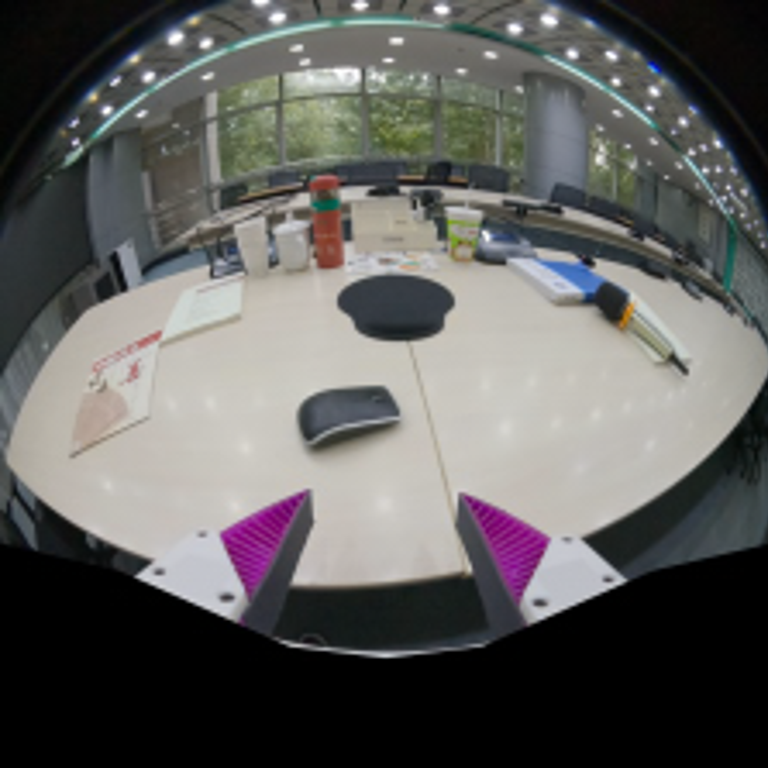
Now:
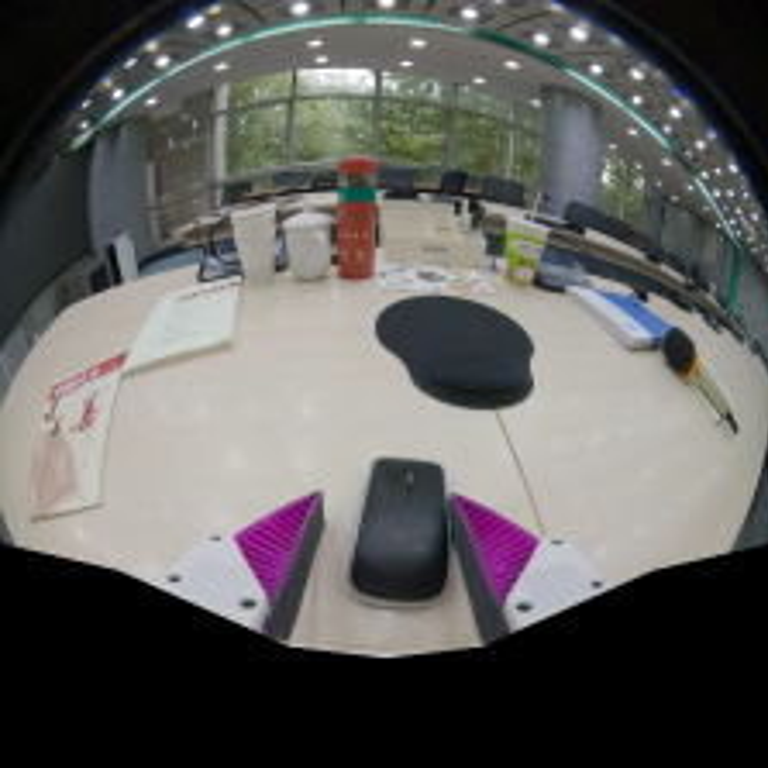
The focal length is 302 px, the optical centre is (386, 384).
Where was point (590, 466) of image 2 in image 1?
[478, 374]
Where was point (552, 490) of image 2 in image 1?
[440, 385]
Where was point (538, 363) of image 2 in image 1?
[457, 315]
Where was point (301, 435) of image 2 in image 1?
[283, 360]
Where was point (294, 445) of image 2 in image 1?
[278, 366]
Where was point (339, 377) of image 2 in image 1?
[309, 329]
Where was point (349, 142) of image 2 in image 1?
[342, 136]
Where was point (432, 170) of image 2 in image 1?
[421, 160]
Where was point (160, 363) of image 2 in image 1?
[189, 333]
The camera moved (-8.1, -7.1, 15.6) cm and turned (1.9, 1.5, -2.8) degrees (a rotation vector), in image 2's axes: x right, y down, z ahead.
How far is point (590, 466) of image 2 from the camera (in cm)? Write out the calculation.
Same point in image 1: (478, 374)
Lens distortion: too large to triangulate
Estimated depth ≈ 22.5 cm
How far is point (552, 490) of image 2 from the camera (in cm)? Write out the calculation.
Same point in image 1: (440, 385)
Lens distortion: too large to triangulate
Estimated depth ≈ 20.9 cm
